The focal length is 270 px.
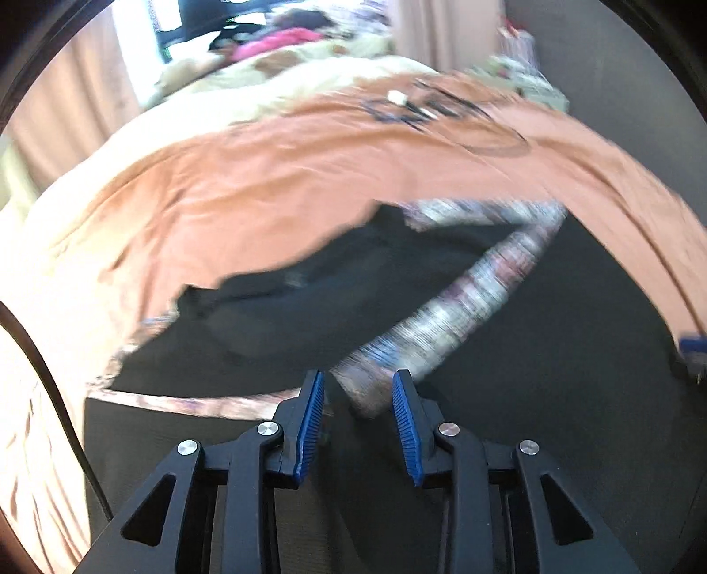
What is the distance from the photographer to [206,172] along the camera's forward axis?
0.344 meters

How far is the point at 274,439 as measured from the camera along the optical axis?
0.068 metres

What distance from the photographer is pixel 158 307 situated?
0.669ft

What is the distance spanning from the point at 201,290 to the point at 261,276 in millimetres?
59

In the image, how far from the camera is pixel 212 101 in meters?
0.500

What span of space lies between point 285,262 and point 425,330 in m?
0.120

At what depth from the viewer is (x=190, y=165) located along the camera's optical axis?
0.364 m

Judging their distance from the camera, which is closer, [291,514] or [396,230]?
[291,514]

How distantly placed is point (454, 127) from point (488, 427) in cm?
37.3

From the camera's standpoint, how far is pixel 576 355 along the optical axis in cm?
11.9

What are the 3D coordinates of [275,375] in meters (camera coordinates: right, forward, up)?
(-0.046, 0.149, -0.041)

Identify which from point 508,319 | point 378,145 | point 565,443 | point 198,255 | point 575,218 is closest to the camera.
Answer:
point 565,443

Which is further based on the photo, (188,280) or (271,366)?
(188,280)

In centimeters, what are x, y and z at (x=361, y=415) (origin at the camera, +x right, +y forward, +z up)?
(0.3, 12.2, -5.3)

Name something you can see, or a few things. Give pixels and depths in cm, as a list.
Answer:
- black cloth (309,308): 17.4 cm

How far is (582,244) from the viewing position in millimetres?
160

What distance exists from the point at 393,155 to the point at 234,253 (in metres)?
0.204

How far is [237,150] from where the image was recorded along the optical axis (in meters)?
0.359
